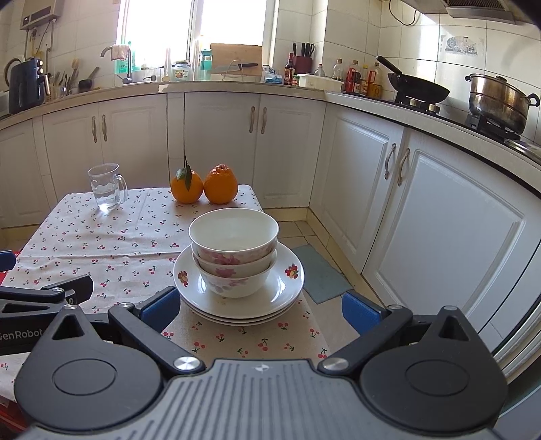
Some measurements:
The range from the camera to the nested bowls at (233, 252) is 27 centimeters.
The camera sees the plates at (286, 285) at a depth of 36 centimeters.
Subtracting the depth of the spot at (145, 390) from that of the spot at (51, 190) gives 106 centimeters.
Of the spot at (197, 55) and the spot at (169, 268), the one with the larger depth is the spot at (197, 55).
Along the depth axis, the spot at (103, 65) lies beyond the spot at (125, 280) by 80 centimeters.
